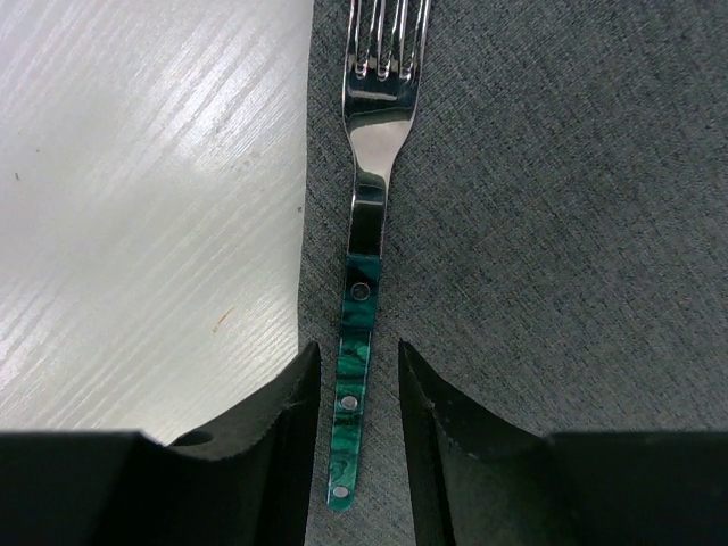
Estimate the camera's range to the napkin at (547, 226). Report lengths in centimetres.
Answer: That's 15.7 centimetres.
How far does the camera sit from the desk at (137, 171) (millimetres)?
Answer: It's about 150 millimetres away.
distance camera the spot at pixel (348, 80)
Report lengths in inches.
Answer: Close to 5.4 inches.
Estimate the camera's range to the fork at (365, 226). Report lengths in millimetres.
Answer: I'd estimate 151 millimetres.
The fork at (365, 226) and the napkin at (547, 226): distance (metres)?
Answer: Somewhere around 0.065 metres.
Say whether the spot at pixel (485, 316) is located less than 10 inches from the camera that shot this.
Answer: Yes
